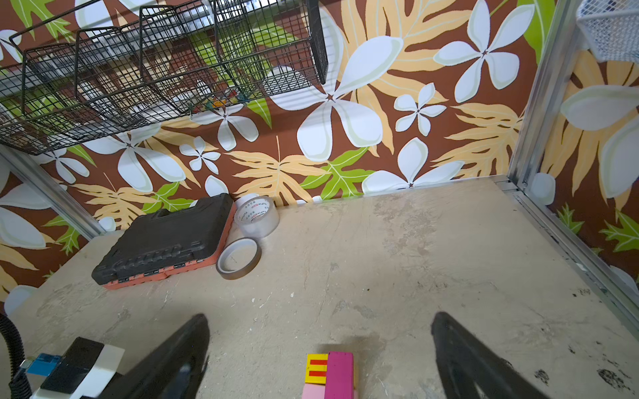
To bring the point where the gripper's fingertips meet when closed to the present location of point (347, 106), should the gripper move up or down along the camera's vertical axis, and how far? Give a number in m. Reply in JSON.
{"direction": "up", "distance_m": 0.226}

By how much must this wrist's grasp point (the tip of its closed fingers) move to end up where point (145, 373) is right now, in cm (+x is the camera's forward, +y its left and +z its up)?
(-3.0, 4.8, 0.4)

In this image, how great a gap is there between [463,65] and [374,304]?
0.41 m

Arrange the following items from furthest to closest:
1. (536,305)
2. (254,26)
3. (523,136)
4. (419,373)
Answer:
1. (523,136)
2. (254,26)
3. (536,305)
4. (419,373)

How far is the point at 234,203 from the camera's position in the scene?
600 mm

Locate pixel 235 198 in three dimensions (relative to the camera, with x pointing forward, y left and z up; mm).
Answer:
(620, 230, 1)

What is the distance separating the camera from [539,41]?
0.37 m

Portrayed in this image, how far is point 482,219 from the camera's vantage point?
40.7 centimetres

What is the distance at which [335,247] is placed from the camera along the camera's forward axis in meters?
0.44

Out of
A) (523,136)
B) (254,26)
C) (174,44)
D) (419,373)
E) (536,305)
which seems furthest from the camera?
(523,136)

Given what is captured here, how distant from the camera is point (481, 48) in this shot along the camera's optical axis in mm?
383

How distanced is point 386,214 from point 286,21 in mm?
379

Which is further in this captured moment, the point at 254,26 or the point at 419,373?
the point at 254,26

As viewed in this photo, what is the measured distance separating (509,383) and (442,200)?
0.46 meters

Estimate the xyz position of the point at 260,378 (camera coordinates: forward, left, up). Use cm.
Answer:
(30.1, 7.9, -22.6)

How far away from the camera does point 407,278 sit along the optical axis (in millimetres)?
357

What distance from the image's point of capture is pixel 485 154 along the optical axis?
1.594ft

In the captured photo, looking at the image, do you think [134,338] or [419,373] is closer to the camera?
[419,373]

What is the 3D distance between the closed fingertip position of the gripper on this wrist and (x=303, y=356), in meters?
0.26

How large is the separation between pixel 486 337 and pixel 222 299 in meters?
0.40

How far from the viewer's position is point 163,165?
0.58m

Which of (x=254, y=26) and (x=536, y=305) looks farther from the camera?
(x=254, y=26)

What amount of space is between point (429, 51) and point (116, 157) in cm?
75.3

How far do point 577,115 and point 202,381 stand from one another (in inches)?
27.33

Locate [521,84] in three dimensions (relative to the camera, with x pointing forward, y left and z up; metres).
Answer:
(0.408, -0.369, 0.194)

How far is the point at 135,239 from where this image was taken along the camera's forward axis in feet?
1.71

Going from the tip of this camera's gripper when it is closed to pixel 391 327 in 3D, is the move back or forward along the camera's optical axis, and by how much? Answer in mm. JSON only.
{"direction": "forward", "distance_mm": 215}
